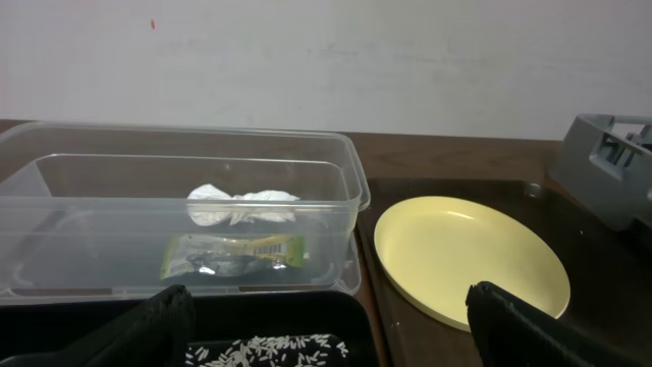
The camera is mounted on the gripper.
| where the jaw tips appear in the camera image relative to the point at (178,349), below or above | above |
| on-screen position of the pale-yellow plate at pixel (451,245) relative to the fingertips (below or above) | above |
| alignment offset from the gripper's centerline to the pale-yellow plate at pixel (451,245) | right: 0.134 metres, then down: 0.146 metres |
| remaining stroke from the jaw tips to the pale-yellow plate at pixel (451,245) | 0.224 metres |
